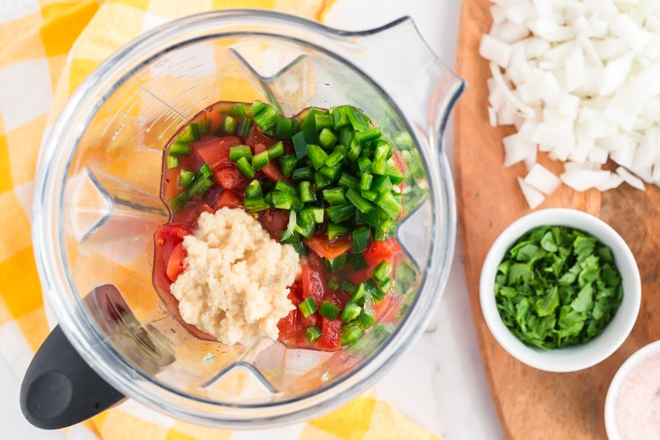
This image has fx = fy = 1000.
Q1. Edge to edge, how wide is the white ceramic bowl at (575, 352)? Tell me briefly.
A1. About 8.0 centimeters.

Q2. Any idea how wide the blender pitcher is? Tell me briefly.
A2. Approximately 17.6 centimeters.

Q3. how wide would u say the bowl of chopped cilantro at (559, 289) is
Tell me briefly.
A3. Close to 8.2 centimeters.

Q4. how long is the onion piece at (509, 92)
Tell me briefly.
A4. Somewhere around 3.4 centimeters.

Q5. Please tell me the depth of the bowl of chopped cilantro at (559, 289) as seen from the camera. Tell me briefly.
A5. It's about 50.8 centimeters away.

Q6. Please tell me the depth of the onion piece at (509, 92) as seen from the camera. Tell me briefly.
A6. The camera is 51.3 centimeters from the onion piece at (509, 92).

